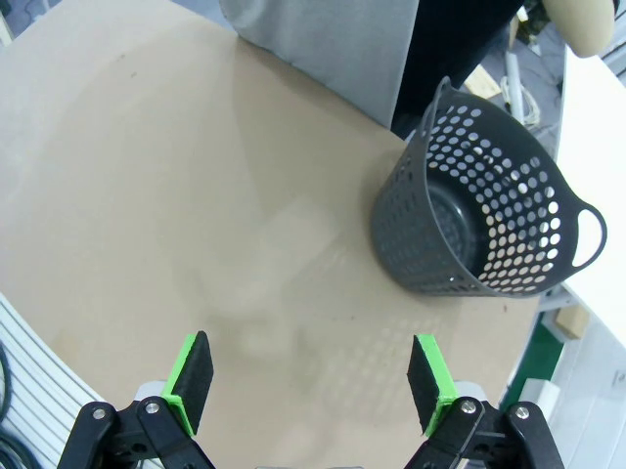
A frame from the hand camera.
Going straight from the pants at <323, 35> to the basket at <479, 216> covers 0.366 m.
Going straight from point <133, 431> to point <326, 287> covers 0.398 m.
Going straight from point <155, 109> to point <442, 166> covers 0.452 m.
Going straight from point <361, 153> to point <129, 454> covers 0.519 m.
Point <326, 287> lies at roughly 0.473 m from the camera.
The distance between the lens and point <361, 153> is 0.540 m.
